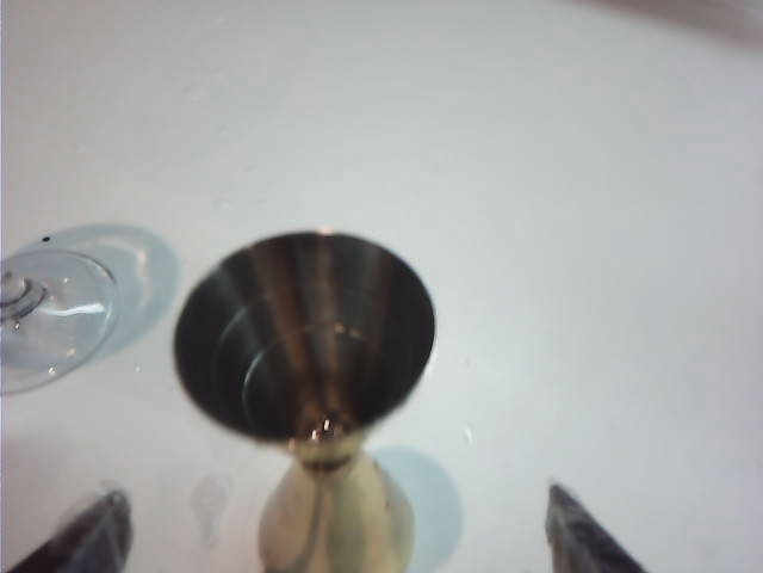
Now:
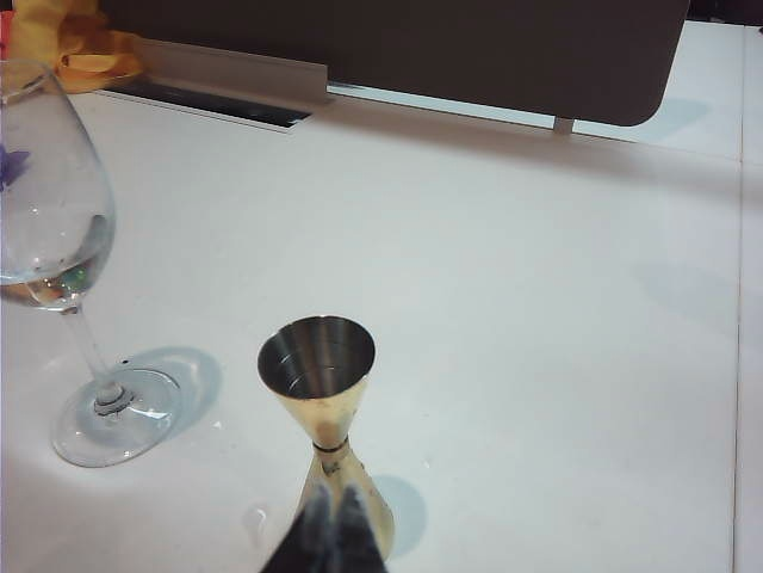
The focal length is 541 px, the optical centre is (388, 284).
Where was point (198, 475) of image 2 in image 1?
[133, 422]
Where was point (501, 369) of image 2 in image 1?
[576, 298]
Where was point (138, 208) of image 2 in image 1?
[88, 21]
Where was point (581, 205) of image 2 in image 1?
[690, 70]
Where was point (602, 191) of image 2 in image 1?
[718, 53]
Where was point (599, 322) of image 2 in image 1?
[715, 241]
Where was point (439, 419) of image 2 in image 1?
[485, 367]
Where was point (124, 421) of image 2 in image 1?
[33, 330]
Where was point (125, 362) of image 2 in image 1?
[46, 240]
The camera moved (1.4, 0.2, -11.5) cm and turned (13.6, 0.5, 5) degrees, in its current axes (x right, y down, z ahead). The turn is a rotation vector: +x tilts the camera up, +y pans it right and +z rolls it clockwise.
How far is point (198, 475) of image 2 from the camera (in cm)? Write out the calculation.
In image 1: (133, 422)
Lens distortion: small
With the camera's turn undone = (133, 422) rotated by (-13.6, -0.5, -5) degrees = (121, 597)
Disparity in y = 597 - 475 = 122 px
Pixels from centre = 597 - 284 = 313 px
Depth = (focal length × move down - pixels from centre × move ahead) / disparity = (541 × 0.2 - 313 × (-11.5)) / 122 = (108.2 - (-3599.5)) / 122 = 3707.7 / 122 = 30.4 cm
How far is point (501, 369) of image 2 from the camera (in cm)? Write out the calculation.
In image 1: (576, 298)
Lens distortion: small
With the camera's turn undone = (576, 298) rotated by (-13.6, -0.5, -5) degrees = (583, 412)
Disparity in x = 583 - 501 = 82 px
Pixels from centre = 583 - 388 = 195 px
Depth = (focal length × move right - pixels from centre × move ahead) / disparity = (541 × 1.4 - 195 × (-11.5)) / 82 = (757.4 - (-2242.5)) / 82 = 2999.9 / 82 = 36.6 cm
